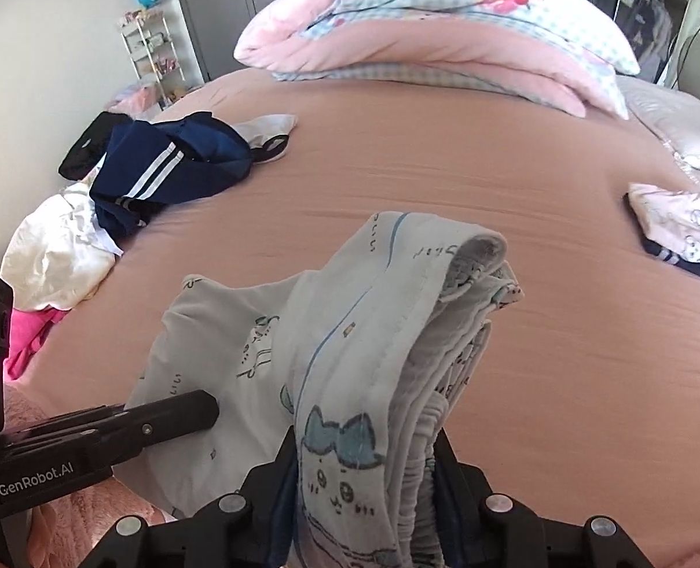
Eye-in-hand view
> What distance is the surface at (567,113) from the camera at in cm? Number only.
60.0
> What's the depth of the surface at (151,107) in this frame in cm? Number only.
184.1
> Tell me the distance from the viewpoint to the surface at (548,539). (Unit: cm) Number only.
5.4
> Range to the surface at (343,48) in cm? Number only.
69.2
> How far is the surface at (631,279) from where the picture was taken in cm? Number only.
28.2
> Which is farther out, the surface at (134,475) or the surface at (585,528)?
surface at (134,475)
